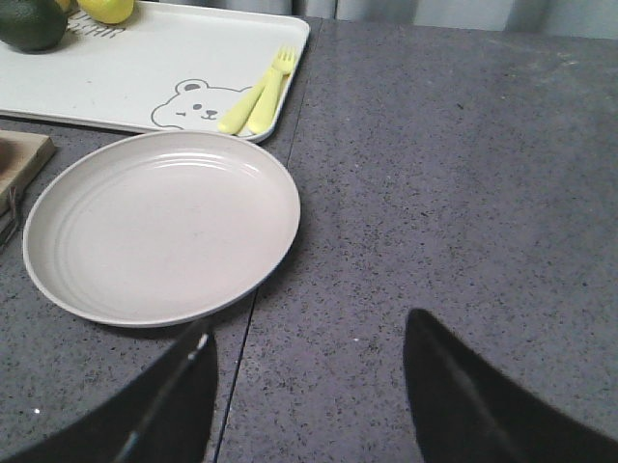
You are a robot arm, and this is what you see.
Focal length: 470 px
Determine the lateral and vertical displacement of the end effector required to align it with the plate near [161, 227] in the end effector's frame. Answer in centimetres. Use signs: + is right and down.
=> (-11.7, 6.7)
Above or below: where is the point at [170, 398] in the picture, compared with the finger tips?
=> Below.
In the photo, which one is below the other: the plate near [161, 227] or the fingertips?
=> The fingertips.
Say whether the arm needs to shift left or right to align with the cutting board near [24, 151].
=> left
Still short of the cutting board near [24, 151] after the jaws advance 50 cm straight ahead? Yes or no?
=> No.
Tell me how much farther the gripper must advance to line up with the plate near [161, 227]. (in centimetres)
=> 25.7
